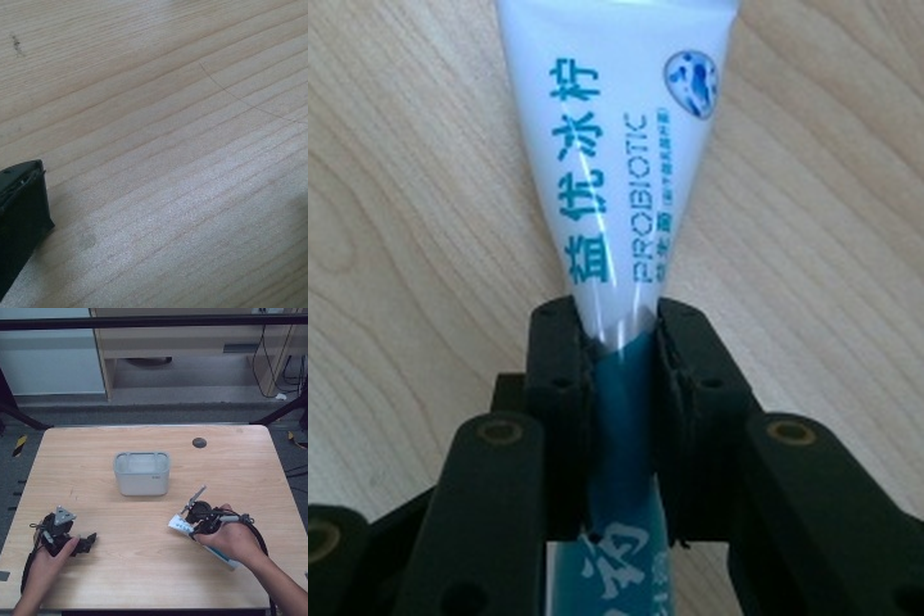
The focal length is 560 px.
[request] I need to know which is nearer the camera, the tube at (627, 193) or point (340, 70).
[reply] The tube at (627, 193).
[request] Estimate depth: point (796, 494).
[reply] 6.1 centimetres.
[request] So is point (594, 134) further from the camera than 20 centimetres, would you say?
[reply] Nope.
